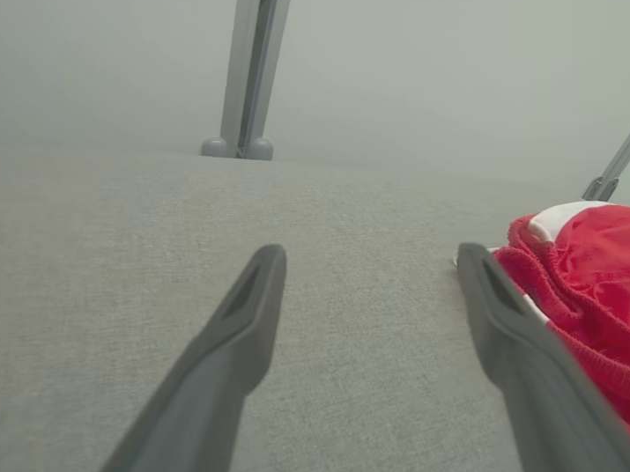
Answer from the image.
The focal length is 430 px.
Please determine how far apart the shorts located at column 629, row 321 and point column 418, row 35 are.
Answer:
0.581 m
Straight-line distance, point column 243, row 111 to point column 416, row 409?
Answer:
0.562 m
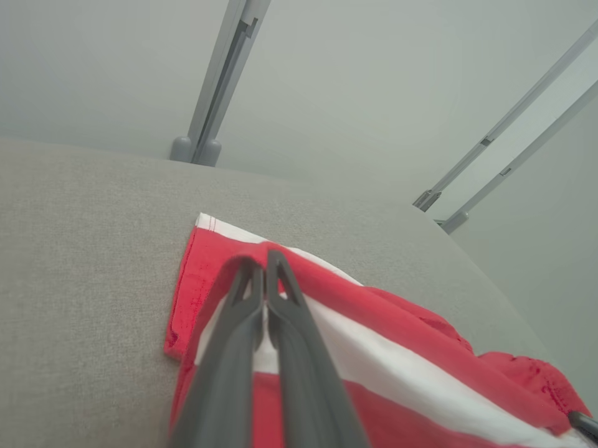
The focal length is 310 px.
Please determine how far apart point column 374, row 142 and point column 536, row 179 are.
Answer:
0.559 m
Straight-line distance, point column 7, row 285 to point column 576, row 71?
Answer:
1.430 m
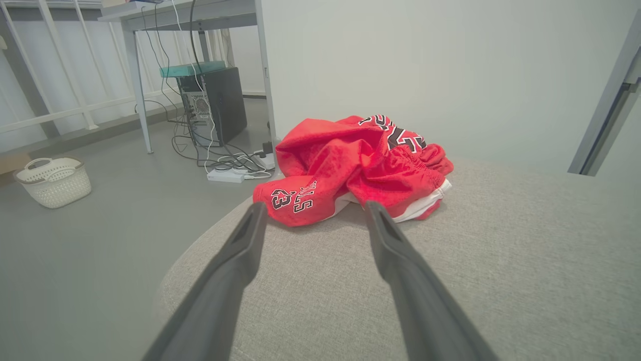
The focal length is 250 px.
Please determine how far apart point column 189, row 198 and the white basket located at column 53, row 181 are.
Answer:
0.513 m
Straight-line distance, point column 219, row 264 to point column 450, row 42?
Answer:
0.765 m
